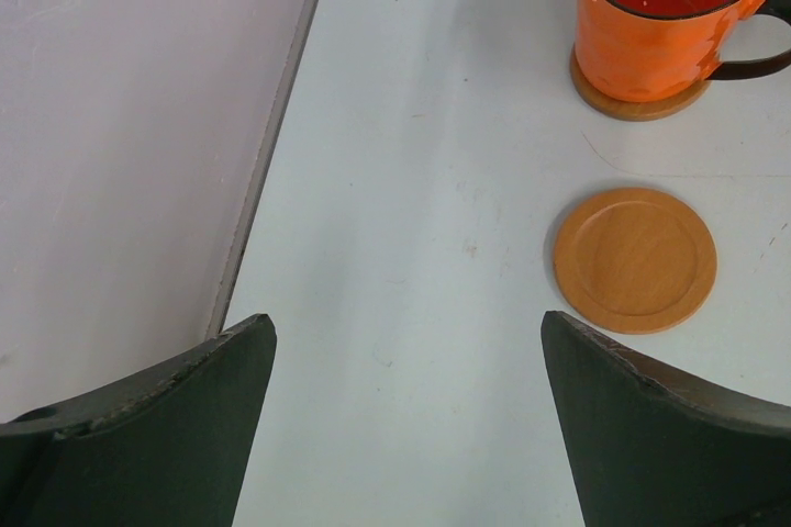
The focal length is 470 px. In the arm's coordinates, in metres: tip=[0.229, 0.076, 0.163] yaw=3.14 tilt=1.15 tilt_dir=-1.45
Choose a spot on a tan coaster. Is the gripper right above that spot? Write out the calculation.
Tan coaster: at (635, 258)
Spot straight below the gripper: (478, 357)
Error right in the picture: about 0.096 m
Error up in the picture: about 0.055 m
Picture right, in the arm's axes = (cos(yaw), sin(yaw)) = (cos(3.14), sin(3.14)) = (-1.000, 0.002)
Picture up, in the arm's axes = (-sin(yaw), cos(yaw)) = (-0.002, -1.000)
Move = error right * picture right + error up * picture up = 0.096 * (-1.000, 0.002) + 0.055 * (-0.002, -1.000) = (-0.096, -0.055) m
Target = tip + move = (0.229, 0.076) + (-0.096, -0.055) = (0.133, 0.021) m
Length of the move = sqrt((-0.096)^2 + (-0.055)^2) = 0.111 m
Lined up (within 0.02 m)? 0.111 >= 0.02, so no
